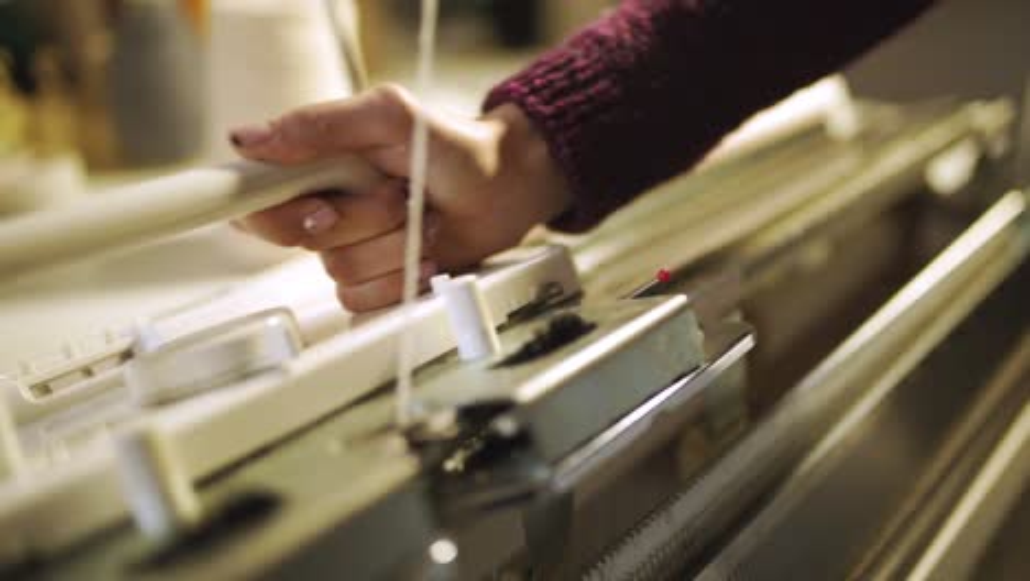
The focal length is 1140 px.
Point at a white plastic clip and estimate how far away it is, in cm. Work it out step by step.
Pixel: (155, 483)
Opposite edges: (130, 428), (177, 533)
Apparent span = sqrt((177 - 130)**2 + (533 - 428)**2) = 115 px
True span ~ 3.0 cm
Depth = focal length * true span / apparent span = 1140 * 3.0 / 115 = 29.7 cm
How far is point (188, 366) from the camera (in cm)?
34.5
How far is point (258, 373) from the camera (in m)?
0.349
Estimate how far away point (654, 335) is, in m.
0.368
